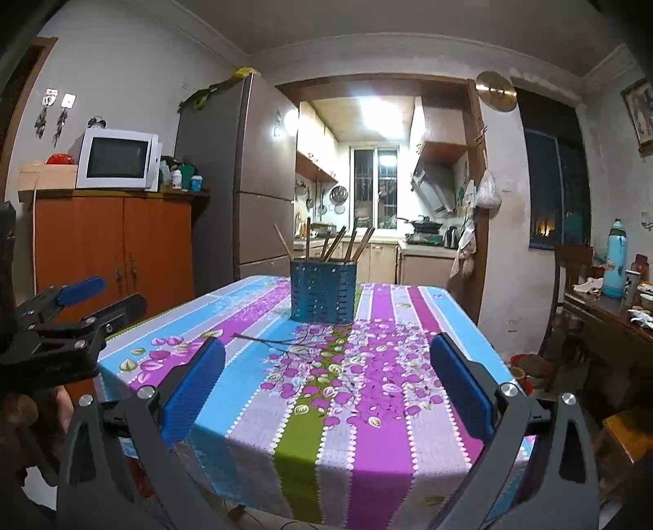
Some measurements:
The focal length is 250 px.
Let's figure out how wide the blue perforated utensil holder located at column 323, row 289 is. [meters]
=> approximately 0.139 meters
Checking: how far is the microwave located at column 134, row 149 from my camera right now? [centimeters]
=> approximately 69.1 centimeters
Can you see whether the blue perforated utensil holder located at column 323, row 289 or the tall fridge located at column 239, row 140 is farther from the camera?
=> the tall fridge
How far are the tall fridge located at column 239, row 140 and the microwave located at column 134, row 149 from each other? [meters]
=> approximately 0.526 meters
